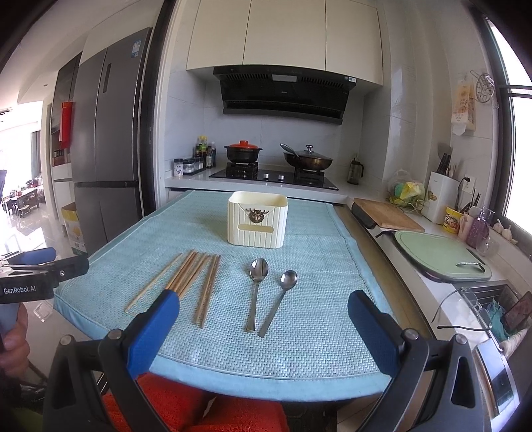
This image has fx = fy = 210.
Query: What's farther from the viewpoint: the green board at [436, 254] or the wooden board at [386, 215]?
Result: The wooden board.
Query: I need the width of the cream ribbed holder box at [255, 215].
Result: 15.7 cm.
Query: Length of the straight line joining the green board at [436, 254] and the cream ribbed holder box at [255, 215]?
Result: 54.6 cm.
